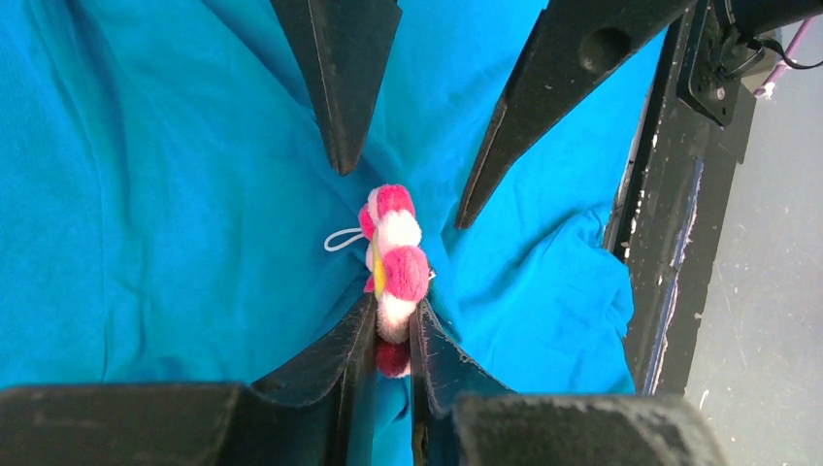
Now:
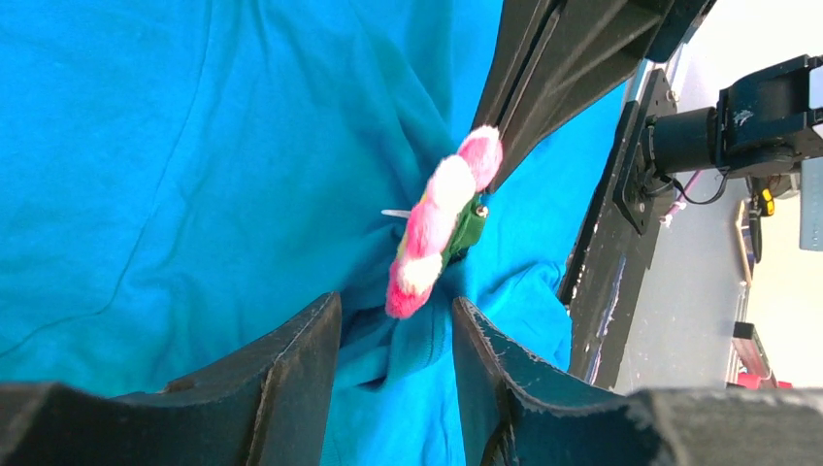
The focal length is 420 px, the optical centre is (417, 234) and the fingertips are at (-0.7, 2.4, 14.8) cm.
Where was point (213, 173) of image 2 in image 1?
[152, 253]
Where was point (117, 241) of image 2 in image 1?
[87, 351]
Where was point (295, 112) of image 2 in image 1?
[206, 157]
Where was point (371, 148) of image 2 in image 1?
[300, 167]
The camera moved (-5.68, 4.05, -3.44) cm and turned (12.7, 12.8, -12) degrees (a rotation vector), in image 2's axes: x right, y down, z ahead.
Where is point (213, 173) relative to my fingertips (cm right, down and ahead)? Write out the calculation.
Match in image 1: (152, 253)
Lens distortion: small
With the camera's turn undone = (152, 253) rotated by (-12.7, -12.8, 12) degrees = (-20, 281)
Parallax in x = -20 - 213 = -233 px
Pixels from centre = -20 - 417 = -437 px
Depth = (focal length · move right - pixels from centre · move ahead) / parallax = (420 · (-5.68) - (-437) · (-3.44)) / (-233) = (-2385.6 - 1503.28) / (-233) = -3888.88 / (-233) = 16.7 cm
Right of the camera = (x - centre x) · depth / focal length = (213 - 417) · 16.7 / 420 = -8.1 cm
Down from the camera = (y - centre y) · depth / focal length = (173 - 234) · 16.7 / 420 = -2.4 cm
From the fingertips = (right, down, depth) - fingertips = (-8.1, -2.4, 16.7) - (-0.7, 2.4, 14.8) = (-7.4, -4.8, 1.9) cm
Between the fingers? no
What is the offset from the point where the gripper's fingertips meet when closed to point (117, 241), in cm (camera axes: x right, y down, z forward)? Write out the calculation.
Match in image 1: (87, 351)
Lens distortion: small
With the camera's turn undone = (87, 351) rotated by (-12.7, -12.8, 12) degrees = (-181, 394)
Parallax in x = -181 - 117 = -298 px
Pixels from centre = -181 - 417 = -598 px
Depth = (focal length · move right - pixels from centre · move ahead) / parallax = (420 · (-5.68) - (-598) · (-3.44)) / (-298) = (-2385.6 - 2057.12) / (-298) = -4442.72 / (-298) = 14.9 cm
Right of the camera = (x - centre x) · depth / focal length = (117 - 417) · 14.9 / 420 = -10.6 cm
Down from the camera = (y - centre y) · depth / focal length = (241 - 234) · 14.9 / 420 = 0.2 cm
From the fingertips = (right, down, depth) - fingertips = (-10.6, 0.2, 14.9) - (-0.7, 2.4, 14.8) = (-9.9, -2.2, 0.1) cm
Between the fingers? no
